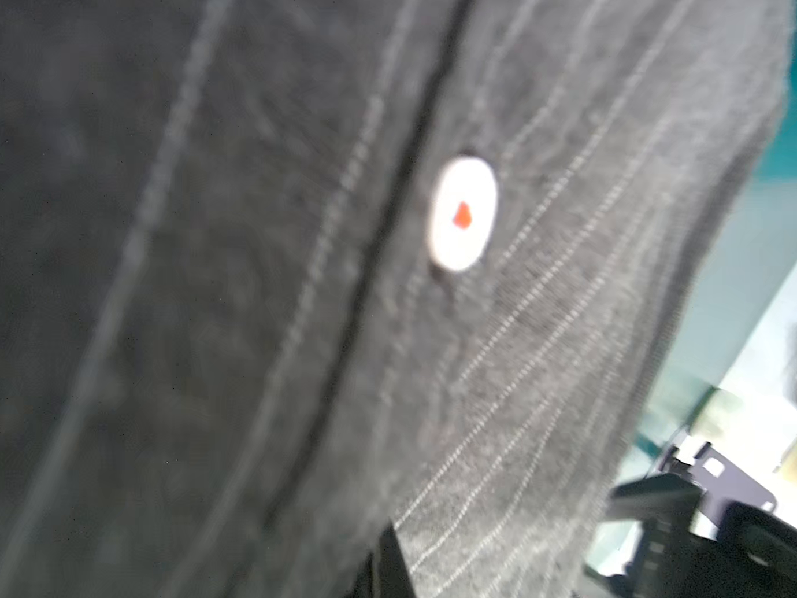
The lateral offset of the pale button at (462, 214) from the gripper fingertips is 17 mm right.
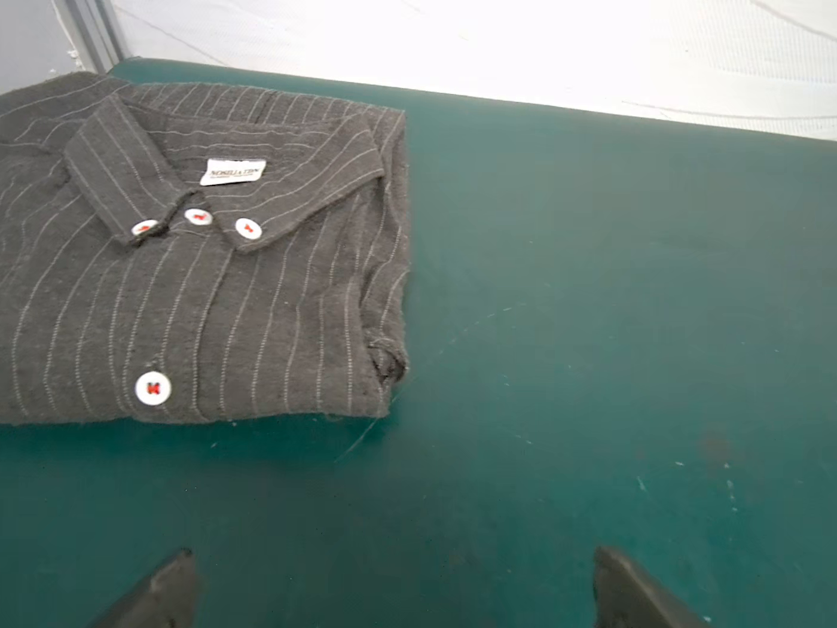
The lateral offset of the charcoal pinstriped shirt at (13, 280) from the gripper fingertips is 154 mm left.
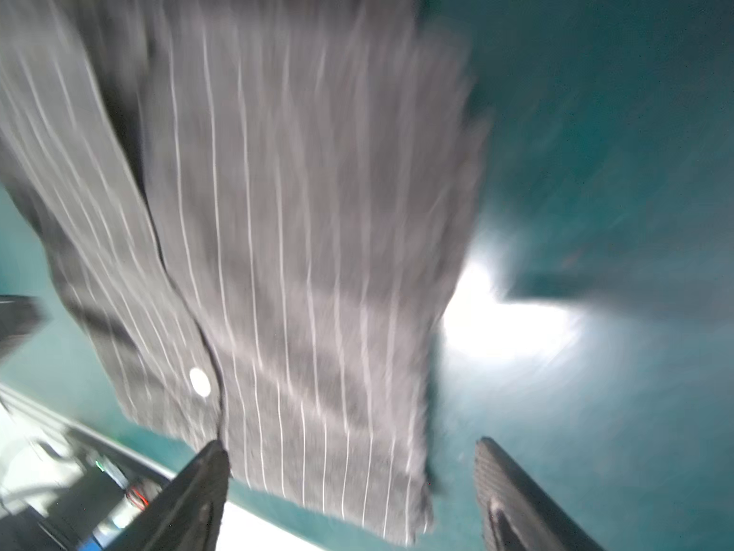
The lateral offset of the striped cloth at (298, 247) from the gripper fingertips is 17 mm left.
